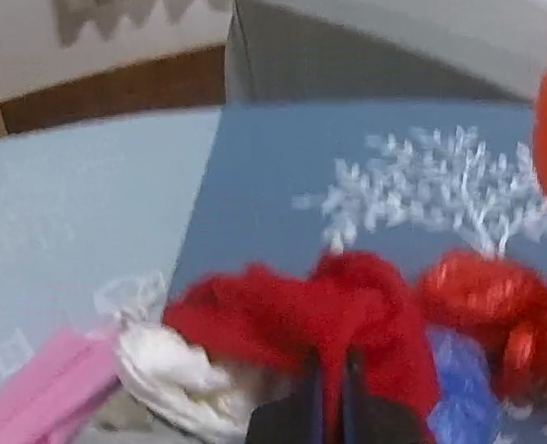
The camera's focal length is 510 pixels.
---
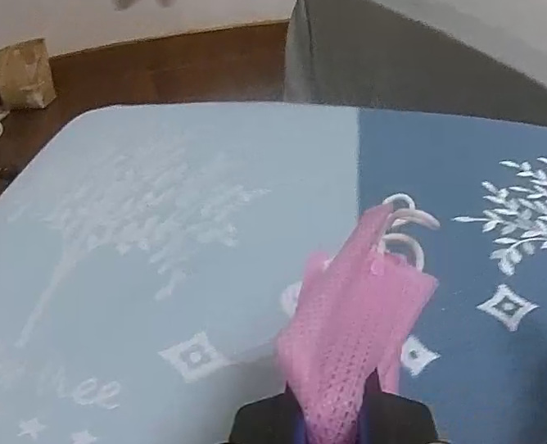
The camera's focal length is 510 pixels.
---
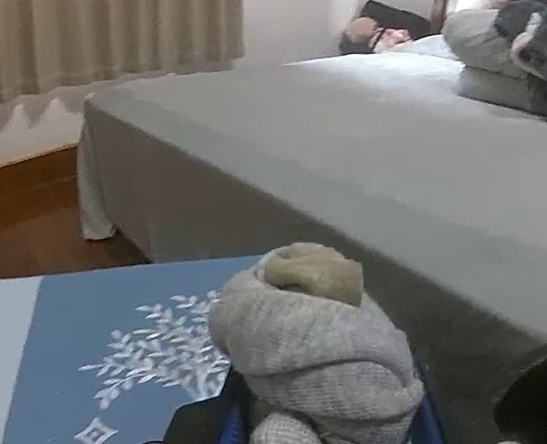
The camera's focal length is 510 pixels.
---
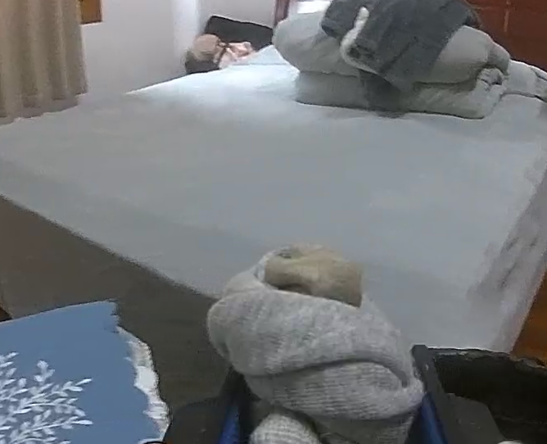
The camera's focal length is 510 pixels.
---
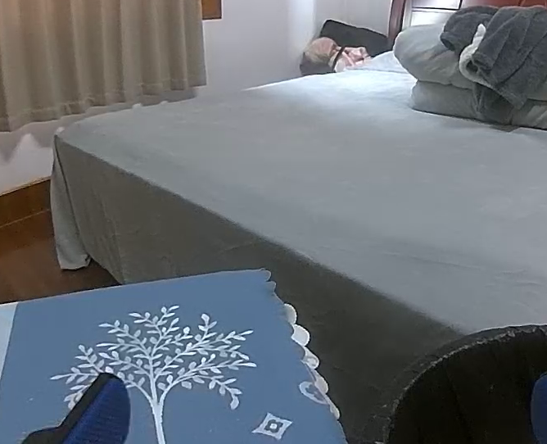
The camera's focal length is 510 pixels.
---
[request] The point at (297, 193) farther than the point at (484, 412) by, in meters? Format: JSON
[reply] {"value_m": 0.55}
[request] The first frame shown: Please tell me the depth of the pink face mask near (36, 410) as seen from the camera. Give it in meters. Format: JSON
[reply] {"value_m": 0.17}
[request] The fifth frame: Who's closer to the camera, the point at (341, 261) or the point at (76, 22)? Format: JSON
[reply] {"value": "point at (341, 261)"}
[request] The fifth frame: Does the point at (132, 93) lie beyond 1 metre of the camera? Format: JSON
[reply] {"value": true}
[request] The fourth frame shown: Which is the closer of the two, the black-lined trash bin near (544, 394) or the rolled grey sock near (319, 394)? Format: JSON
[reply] {"value": "rolled grey sock"}
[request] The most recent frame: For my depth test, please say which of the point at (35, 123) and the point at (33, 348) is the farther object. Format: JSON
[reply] {"value": "point at (35, 123)"}
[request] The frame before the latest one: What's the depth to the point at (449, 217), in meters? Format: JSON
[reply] {"value_m": 0.78}
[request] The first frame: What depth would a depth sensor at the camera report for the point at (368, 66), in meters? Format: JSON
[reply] {"value_m": 0.98}
